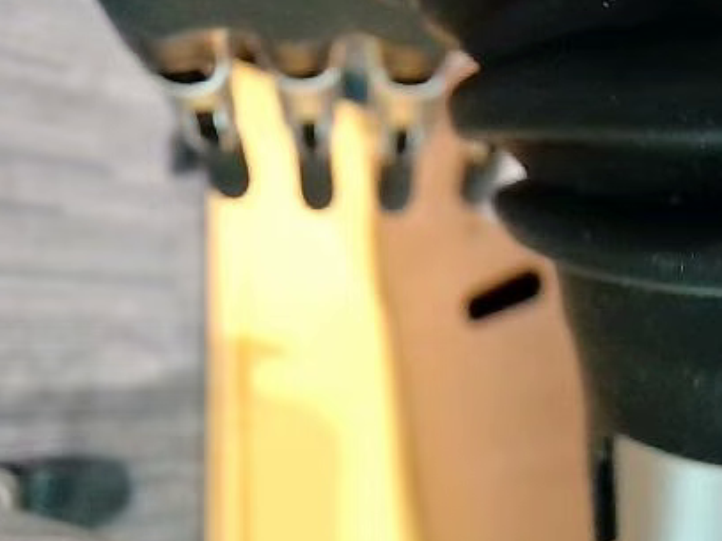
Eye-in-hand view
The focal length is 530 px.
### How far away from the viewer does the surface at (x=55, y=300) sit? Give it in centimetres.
about 53.2 centimeters

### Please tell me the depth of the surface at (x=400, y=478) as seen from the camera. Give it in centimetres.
about 45.2 centimeters

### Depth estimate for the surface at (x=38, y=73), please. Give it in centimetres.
about 61.6 centimeters

